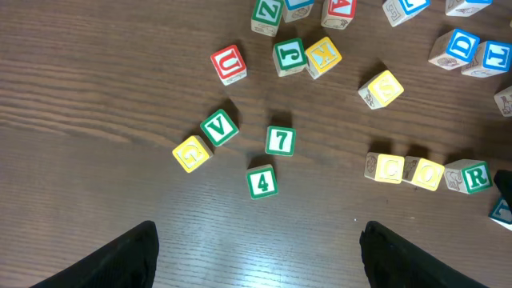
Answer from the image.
Copying the photo's arrangement of the blue-edged cube at pixel (x=454, y=49) and the green cube at pixel (x=219, y=128) onto a shelf, which side would the blue-edged cube at pixel (x=454, y=49) occupy, left or right?

right

From the camera's view, which side of the green cube at pixel (x=219, y=128) should I push, left or right, to slide it away from the blue-edged cube at pixel (x=454, y=49)?

right

